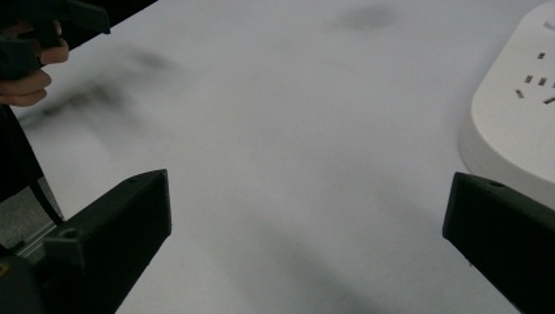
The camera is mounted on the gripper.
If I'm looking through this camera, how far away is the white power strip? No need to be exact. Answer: 6 inches
